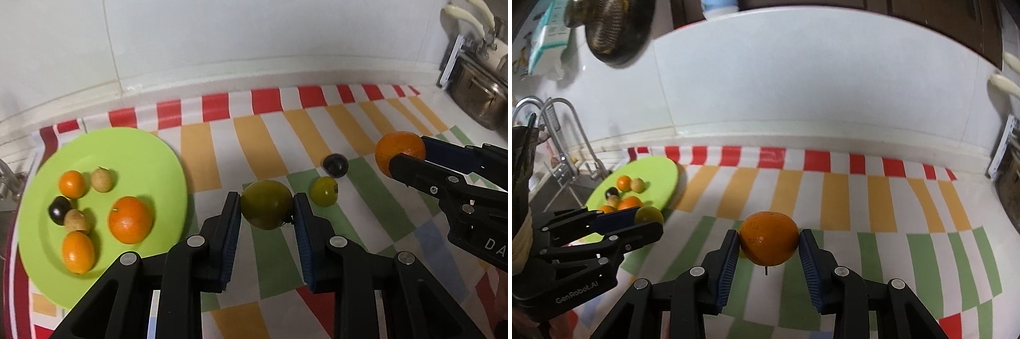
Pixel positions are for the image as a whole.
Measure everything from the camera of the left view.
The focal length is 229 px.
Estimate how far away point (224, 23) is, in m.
0.26
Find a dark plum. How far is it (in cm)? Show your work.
Location: (335, 164)
Opposite edges: (327, 155), (345, 175)
Span in pixels = sqrt((345 - 327)**2 + (175 - 155)**2) = 27 px
True span ~ 2.8 cm
Depth = focal length * true span / span in pixels = 229 * 2.8 / 27 = 23.7 cm
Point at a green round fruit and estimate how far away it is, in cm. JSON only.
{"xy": [265, 202], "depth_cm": 10.8}
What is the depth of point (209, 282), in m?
0.06
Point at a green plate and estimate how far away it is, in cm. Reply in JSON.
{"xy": [150, 156], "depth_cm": 22.1}
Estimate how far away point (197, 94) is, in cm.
29.4
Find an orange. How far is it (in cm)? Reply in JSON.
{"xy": [130, 219], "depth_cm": 14.7}
